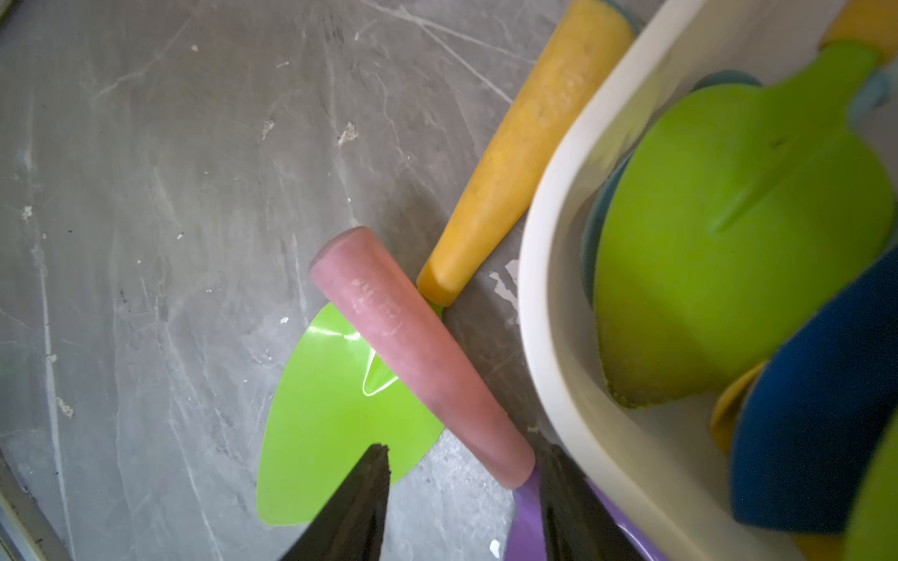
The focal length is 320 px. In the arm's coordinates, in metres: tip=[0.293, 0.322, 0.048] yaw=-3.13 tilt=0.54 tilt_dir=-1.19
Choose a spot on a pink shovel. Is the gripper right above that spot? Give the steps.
Pink shovel: at (417, 349)
Where the gripper would land: (466, 435)
Offset right in the image ≈ -0.016 m
Offset up in the image ≈ 0.029 m
Image right, in the arm's axes = (cos(yaw), sin(yaw)) = (cos(-3.13), sin(-3.13)) = (-1.000, -0.012)
Image up, in the arm's axes = (-sin(yaw), cos(yaw)) = (0.012, -1.000)
Move = offset right × image right + offset up × image up = -0.016 × (-1.000, -0.012) + 0.029 × (0.012, -1.000) = (0.016, -0.029) m
New position = tip + move = (0.293, 0.322) + (0.016, -0.029) = (0.309, 0.293) m
Length of the move = √(0.016² + (-0.029)²) = 0.033 m
Lined up (within 0.02 m)? 0.033 ≥ 0.02, so no
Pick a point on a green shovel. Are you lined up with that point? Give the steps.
Green shovel: at (330, 427)
Where the gripper would land: (466, 435)
Offset right in the image ≈ -0.068 m
Offset up in the image ≈ -0.011 m (measured parallel to the ground, though from here the point appears above the landing spot)
Image right, in the arm's axes = (cos(yaw), sin(yaw)) = (cos(-3.13), sin(-3.13)) = (-1.000, -0.012)
Image up, in the arm's axes = (-sin(yaw), cos(yaw)) = (0.012, -1.000)
Move = offset right × image right + offset up × image up = -0.068 × (-1.000, -0.012) + (-0.011) × (0.012, -1.000) = (0.068, 0.012) m
New position = tip + move = (0.293, 0.322) + (0.068, 0.012) = (0.361, 0.334) m
Length of the move = √(0.068² + 0.012²) = 0.069 m
Lined up (within 0.02 m)? 0.069 ≥ 0.02, so no
